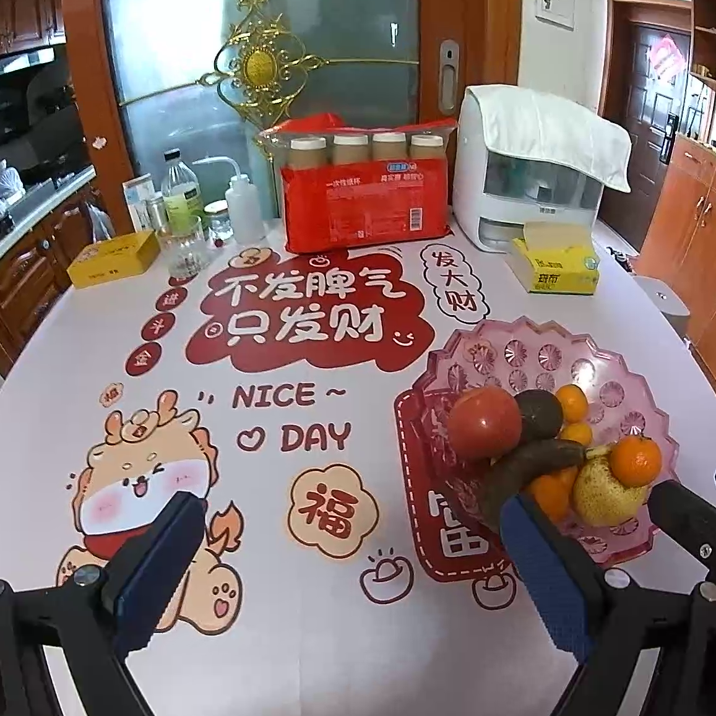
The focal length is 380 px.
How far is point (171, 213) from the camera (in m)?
0.598
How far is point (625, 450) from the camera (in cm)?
22.5
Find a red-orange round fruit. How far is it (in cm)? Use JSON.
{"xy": [486, 417], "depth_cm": 28.5}
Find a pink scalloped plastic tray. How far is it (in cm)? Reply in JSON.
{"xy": [517, 356], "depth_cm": 38.5}
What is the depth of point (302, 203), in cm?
53.4
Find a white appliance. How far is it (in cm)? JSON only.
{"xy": [534, 155], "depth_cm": 43.2}
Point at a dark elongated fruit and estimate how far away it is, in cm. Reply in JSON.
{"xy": [530, 459], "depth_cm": 27.8}
